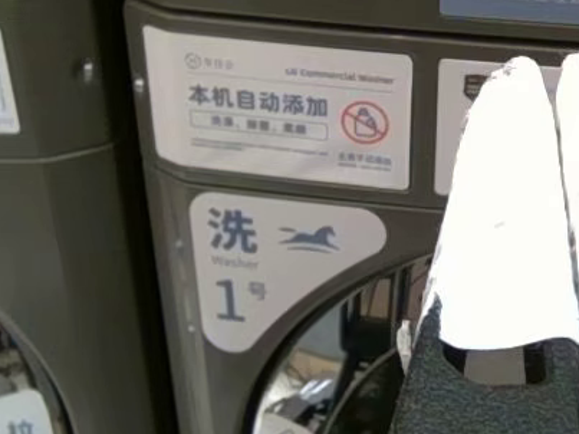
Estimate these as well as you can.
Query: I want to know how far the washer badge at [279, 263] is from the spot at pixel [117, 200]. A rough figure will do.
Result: 0.15 meters
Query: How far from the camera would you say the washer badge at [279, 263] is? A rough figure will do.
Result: 0.73 meters
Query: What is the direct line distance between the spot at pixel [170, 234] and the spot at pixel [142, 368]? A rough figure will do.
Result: 0.19 meters
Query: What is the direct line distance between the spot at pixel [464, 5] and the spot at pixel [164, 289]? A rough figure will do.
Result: 0.36 meters
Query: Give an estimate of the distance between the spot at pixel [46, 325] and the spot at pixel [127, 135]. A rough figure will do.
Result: 0.18 meters
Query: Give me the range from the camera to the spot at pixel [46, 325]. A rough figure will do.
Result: 0.85 meters
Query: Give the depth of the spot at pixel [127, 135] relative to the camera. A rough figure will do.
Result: 0.78 meters
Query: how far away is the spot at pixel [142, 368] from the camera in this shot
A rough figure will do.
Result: 0.90 meters
